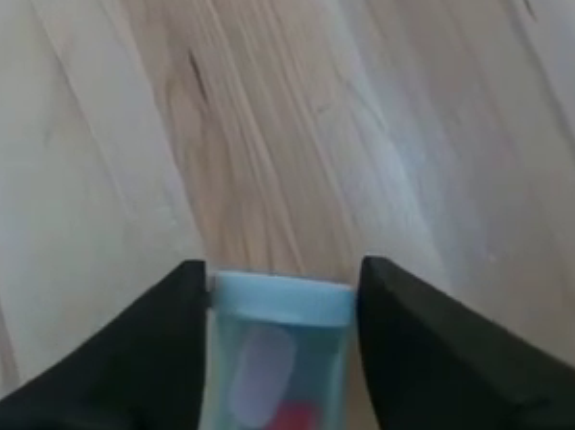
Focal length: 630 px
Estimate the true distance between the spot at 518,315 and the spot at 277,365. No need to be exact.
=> 5 centimetres.
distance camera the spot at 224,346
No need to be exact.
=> 12 centimetres.
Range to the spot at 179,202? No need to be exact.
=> 13 centimetres.
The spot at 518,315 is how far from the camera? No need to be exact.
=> 13 centimetres.
